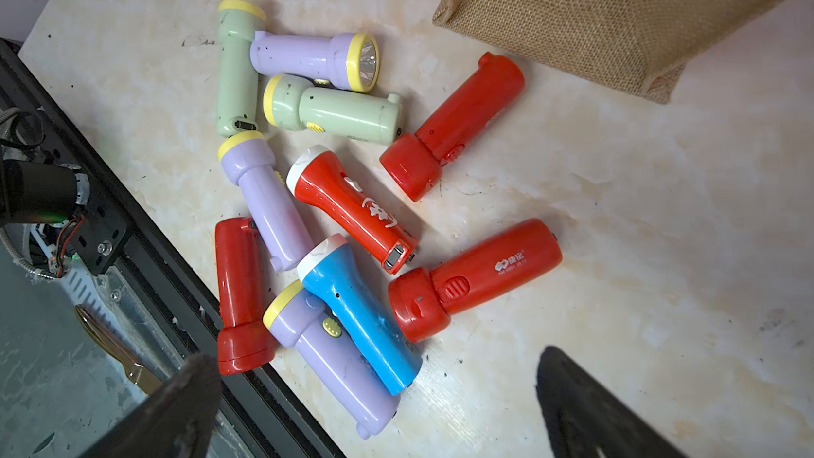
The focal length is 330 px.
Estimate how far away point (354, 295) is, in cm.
25.3
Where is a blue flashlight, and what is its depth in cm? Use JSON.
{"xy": [329, 273], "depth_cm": 25.3}
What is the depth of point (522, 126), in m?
0.266
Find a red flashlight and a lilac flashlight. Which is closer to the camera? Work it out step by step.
Red flashlight: pixel (521, 253), depth ~ 22.3 cm
Lilac flashlight: pixel (297, 320), depth ~ 25.9 cm
Compare the depths: 22.3 < 25.9
Closer: red flashlight
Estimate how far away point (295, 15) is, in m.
0.341
